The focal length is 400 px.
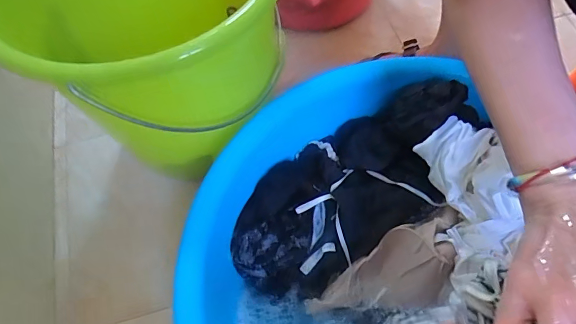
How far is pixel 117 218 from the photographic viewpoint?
0.588 m

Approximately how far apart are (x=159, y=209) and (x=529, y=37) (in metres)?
0.495

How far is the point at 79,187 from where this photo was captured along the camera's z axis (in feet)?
2.044

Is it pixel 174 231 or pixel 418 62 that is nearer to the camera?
pixel 418 62

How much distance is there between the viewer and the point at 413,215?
0.454 m

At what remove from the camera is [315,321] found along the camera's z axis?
45.3 cm

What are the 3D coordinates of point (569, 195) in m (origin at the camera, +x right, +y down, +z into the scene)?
(0.180, 0.021, 0.256)

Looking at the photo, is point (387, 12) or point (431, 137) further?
point (387, 12)

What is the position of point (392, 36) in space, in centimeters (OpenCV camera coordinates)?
(19.1, -22.9, 73.4)

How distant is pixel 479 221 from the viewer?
0.422 m

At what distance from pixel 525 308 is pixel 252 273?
0.295 meters

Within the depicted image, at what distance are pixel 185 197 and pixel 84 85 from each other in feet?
0.901

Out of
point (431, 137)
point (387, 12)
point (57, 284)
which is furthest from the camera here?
point (387, 12)

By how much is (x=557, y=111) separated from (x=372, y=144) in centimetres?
22.4

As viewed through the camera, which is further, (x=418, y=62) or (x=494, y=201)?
(x=418, y=62)

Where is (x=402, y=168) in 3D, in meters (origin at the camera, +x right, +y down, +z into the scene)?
(0.133, 0.007, 0.469)

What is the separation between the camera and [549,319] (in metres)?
0.224

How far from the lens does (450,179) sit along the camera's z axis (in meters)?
0.431

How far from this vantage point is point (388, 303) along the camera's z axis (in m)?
0.446

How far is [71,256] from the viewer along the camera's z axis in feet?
1.846

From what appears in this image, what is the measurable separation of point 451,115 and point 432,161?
0.054 m

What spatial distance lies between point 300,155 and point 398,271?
0.591 ft

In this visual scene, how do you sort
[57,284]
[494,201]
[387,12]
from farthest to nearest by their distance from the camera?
[387,12], [57,284], [494,201]
